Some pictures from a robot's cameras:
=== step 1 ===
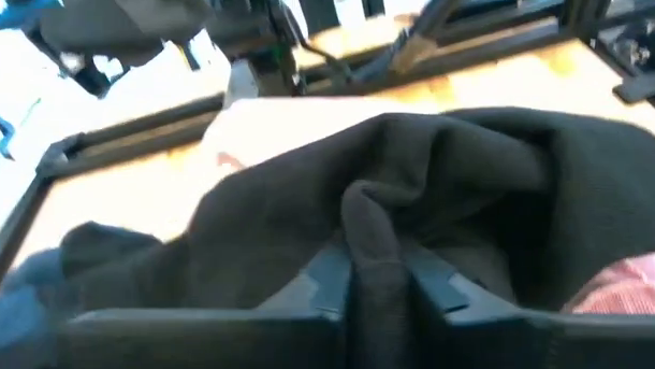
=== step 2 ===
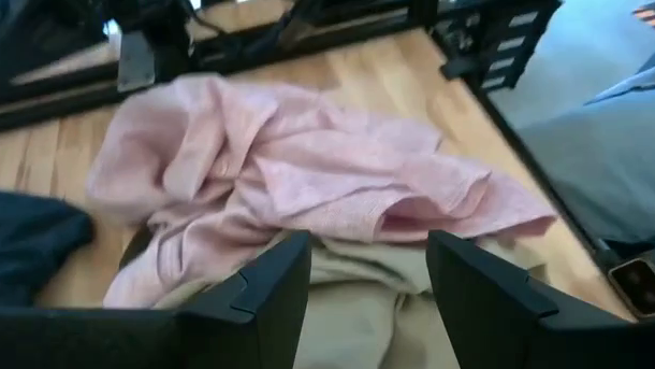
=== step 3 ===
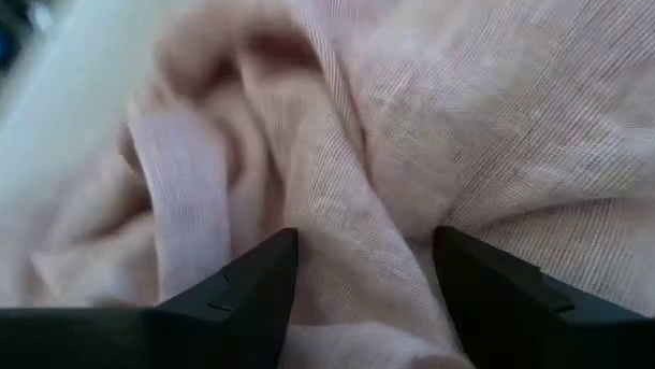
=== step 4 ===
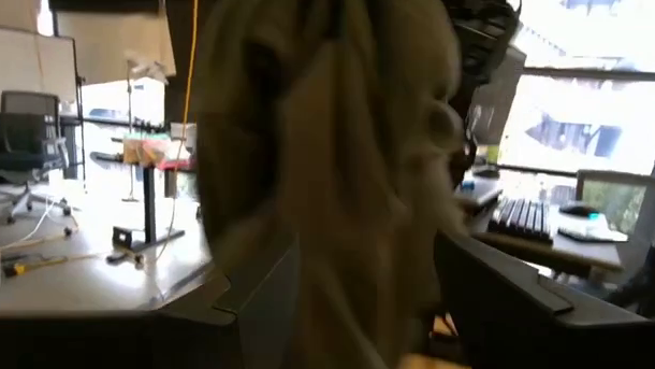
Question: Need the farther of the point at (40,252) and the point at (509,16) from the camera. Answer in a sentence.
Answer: I'd go with the point at (40,252).

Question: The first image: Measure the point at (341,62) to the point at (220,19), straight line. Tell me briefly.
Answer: Around 18 centimeters, point to point.

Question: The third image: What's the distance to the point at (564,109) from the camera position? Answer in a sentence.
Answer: I'd say 9 centimeters.

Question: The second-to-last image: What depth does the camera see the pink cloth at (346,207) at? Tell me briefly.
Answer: Approximately 10 centimeters.

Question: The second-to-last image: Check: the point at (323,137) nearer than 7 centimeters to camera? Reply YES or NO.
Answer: NO

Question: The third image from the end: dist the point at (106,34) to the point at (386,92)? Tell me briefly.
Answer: 32 centimeters or so.

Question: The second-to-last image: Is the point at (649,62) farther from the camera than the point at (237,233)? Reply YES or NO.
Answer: NO

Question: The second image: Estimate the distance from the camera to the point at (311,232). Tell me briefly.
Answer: 22 centimeters or so.

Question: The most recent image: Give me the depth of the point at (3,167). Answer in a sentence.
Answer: That's 312 centimeters.

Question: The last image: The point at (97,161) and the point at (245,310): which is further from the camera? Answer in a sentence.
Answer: The point at (97,161) is further away.

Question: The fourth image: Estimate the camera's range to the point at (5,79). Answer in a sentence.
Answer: Its depth is about 333 centimeters.

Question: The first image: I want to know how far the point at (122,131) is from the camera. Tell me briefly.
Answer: 51 centimeters.

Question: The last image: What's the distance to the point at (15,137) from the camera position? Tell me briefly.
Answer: Looks like 334 centimeters.

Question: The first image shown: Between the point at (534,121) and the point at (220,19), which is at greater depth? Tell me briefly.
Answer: The point at (220,19).

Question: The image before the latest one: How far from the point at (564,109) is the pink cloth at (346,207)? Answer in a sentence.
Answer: My estimate is 6 centimeters.

